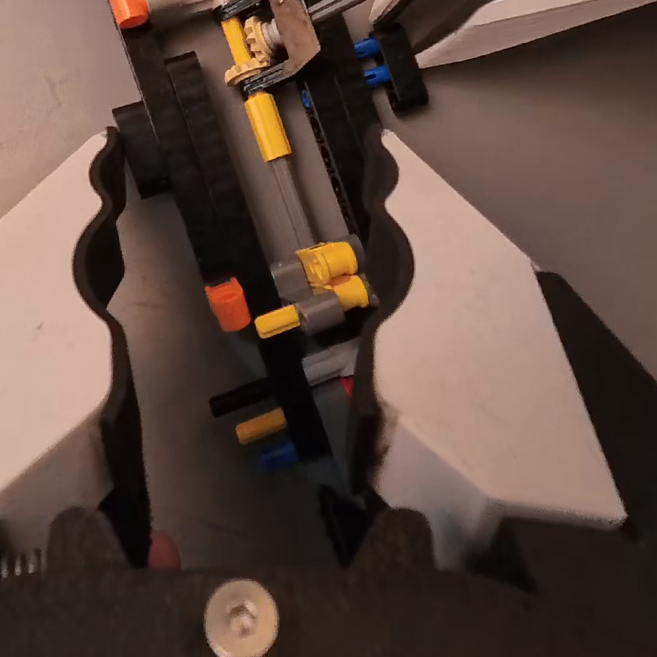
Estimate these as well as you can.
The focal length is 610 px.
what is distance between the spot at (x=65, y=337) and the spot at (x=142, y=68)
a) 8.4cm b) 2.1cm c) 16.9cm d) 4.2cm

a)

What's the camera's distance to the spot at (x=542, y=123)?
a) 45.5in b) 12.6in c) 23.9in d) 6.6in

d)

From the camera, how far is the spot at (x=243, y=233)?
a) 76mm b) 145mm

b)

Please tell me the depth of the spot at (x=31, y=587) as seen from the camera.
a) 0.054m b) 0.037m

a)

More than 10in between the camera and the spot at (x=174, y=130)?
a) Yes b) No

b)

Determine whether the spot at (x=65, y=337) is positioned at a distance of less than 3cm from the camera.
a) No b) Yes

a)

